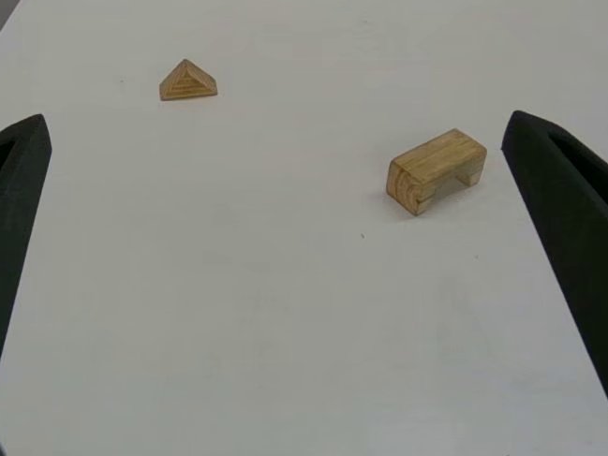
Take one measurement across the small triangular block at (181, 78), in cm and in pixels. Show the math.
Physical size ~ 4.2 cm
Edge pixels: (162, 81), (211, 76)
Apparent size = sqrt((211 - 162)**2 + (81 - 76)**2) = 49 px
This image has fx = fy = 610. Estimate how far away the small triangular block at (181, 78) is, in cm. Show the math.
Distance from the camera = focal length * physical size / apparent size = 610 * 4.2 / 49 = 52.3 cm
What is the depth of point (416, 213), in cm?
39.8
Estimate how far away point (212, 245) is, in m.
0.384
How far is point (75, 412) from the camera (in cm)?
30.2
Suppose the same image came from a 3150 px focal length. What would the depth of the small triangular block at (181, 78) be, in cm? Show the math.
Distance from the camera = focal length * physical size / apparent size = 3150 * 4.2 / 49 = 270.0 cm
